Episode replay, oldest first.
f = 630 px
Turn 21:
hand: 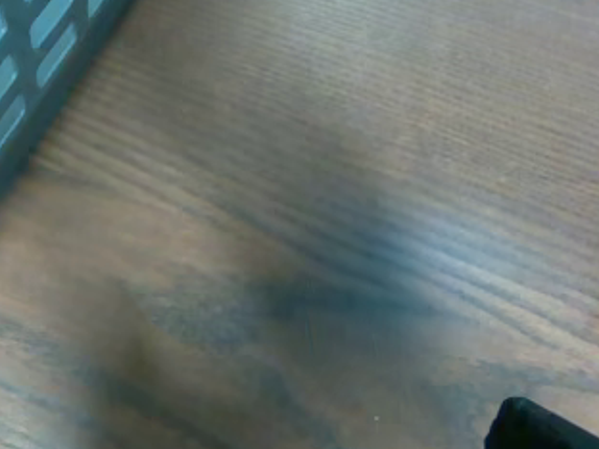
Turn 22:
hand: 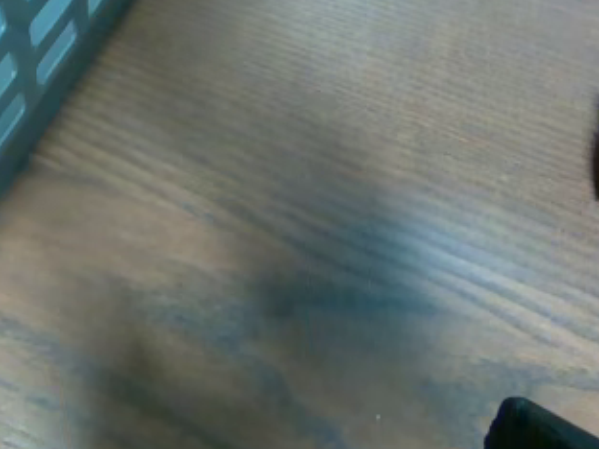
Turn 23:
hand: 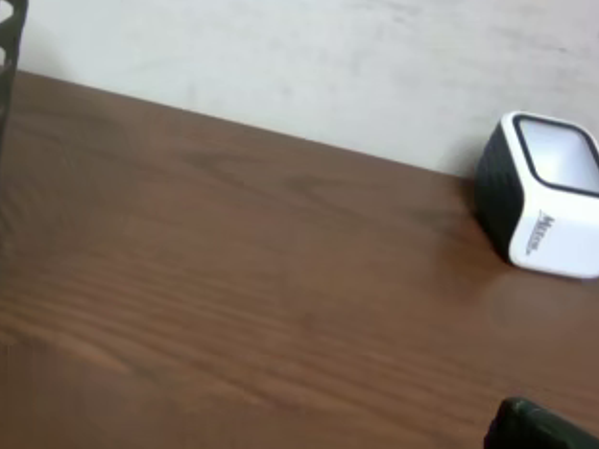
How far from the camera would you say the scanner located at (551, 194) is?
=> about 19.6 in
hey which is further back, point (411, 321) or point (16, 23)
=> point (411, 321)
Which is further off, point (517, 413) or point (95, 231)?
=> point (95, 231)
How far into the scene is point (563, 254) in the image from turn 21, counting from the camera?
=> about 10.6 in
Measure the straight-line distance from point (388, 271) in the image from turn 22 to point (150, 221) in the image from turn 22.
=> about 3.7 in
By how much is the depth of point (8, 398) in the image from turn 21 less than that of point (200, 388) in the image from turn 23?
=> 4.2 in
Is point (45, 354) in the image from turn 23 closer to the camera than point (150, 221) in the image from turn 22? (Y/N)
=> N
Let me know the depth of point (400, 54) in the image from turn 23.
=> about 23.4 in
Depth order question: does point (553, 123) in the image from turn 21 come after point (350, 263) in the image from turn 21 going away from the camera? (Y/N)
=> Y
